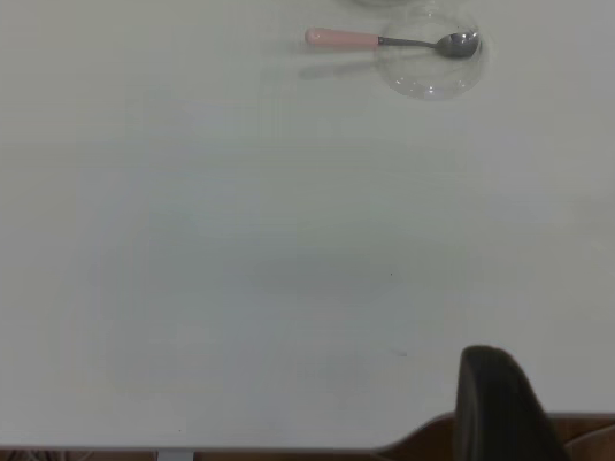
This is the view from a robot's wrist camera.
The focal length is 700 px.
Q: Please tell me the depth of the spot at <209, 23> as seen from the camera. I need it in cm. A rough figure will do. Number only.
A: 59
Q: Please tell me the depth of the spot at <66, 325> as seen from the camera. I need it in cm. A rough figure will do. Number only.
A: 48
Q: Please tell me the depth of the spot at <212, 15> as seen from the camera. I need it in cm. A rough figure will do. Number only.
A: 60
